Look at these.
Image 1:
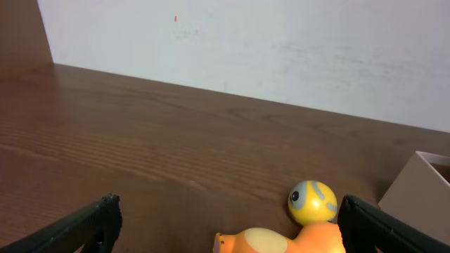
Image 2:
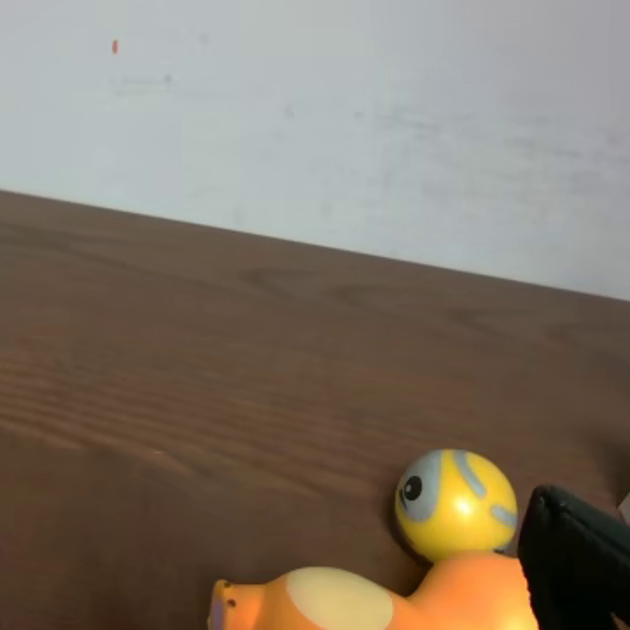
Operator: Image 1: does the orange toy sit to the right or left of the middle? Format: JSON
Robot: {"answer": "right"}
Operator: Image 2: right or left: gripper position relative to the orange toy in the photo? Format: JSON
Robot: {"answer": "left"}
